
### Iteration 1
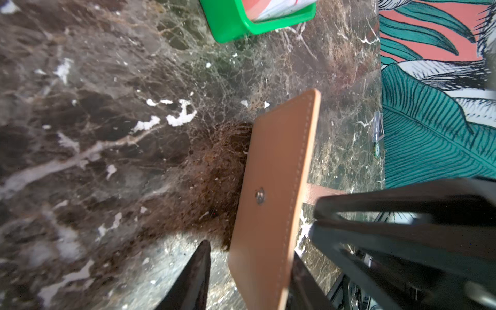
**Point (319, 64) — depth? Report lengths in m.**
0.233

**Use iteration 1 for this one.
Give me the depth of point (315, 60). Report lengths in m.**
0.228


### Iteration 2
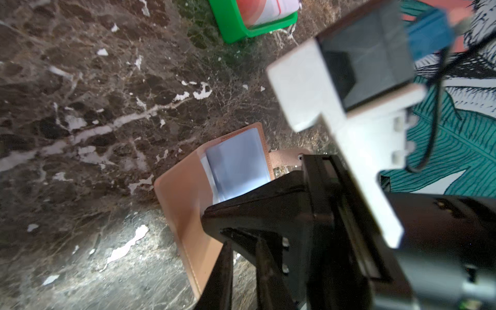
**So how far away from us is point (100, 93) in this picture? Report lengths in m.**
0.123


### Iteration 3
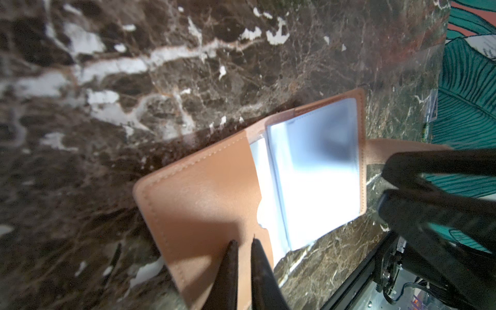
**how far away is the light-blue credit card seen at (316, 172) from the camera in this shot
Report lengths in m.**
0.126

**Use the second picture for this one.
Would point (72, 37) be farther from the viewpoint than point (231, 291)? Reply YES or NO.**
YES.

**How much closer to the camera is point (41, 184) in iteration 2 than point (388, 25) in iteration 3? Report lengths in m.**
0.099

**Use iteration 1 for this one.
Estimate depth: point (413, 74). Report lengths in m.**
0.451

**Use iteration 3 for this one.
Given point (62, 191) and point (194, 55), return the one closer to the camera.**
point (62, 191)

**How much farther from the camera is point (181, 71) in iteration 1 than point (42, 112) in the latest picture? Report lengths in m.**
0.056

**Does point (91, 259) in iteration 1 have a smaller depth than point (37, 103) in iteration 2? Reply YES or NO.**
YES.

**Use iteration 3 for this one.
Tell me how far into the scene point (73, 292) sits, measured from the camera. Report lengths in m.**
0.066

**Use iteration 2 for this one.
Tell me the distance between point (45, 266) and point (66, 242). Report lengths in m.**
0.014

